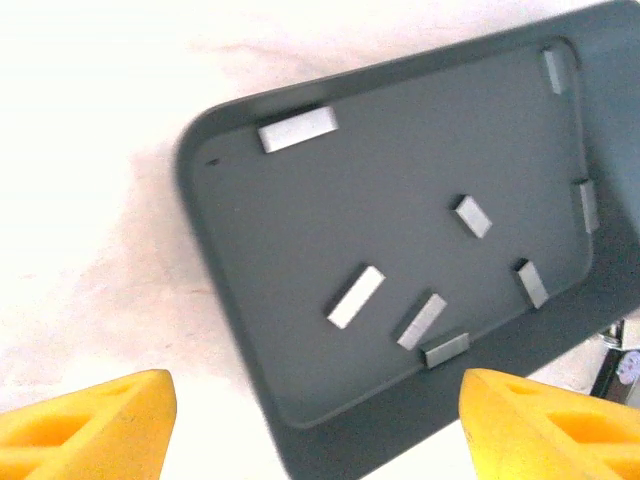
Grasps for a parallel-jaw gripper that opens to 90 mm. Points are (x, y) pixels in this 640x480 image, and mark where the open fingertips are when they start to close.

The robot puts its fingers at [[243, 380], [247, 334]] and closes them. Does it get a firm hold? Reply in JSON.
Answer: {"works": false, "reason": "too_narrow"}

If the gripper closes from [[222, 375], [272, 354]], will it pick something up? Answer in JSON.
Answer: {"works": true}

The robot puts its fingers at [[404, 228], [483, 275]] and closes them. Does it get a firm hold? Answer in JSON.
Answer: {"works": false, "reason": "misses"}

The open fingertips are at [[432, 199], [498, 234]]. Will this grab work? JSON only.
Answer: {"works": true}

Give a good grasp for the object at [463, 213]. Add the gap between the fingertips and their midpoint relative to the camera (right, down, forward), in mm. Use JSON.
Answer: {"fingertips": [[449, 238], [485, 196]], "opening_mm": 35, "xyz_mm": [93, -15, 238]}

